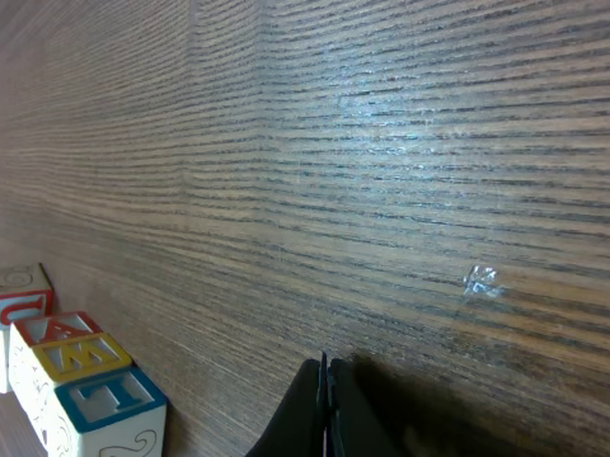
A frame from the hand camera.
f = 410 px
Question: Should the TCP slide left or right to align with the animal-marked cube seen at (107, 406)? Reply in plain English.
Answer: From the hand's current position, the animal-marked cube seen at (107, 406) is to the left.

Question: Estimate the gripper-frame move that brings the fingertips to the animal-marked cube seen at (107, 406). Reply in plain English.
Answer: In the end effector's own frame, reaching the animal-marked cube seen at (107, 406) takes a move of 0.078 m to the left, 0.046 m down and 0.032 m forward.

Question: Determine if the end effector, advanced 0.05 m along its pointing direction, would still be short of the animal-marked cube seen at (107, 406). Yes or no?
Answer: no

